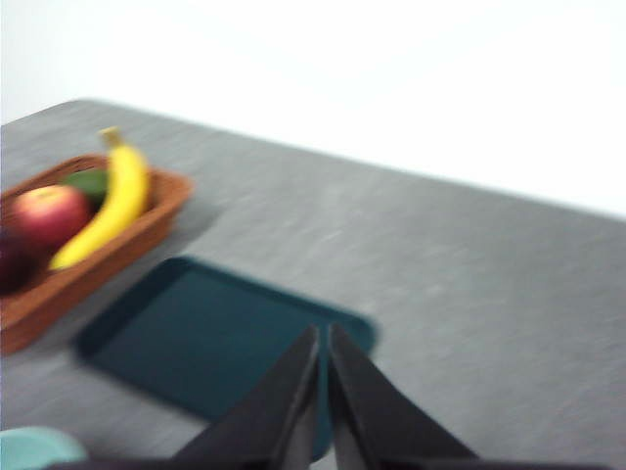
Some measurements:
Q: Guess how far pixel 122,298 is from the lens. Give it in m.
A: 0.476
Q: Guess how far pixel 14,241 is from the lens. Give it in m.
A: 0.458
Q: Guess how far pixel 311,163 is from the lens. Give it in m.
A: 0.763
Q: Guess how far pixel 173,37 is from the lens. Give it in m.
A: 0.790
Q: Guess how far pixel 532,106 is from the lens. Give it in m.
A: 0.628
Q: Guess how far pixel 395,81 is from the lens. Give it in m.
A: 0.683
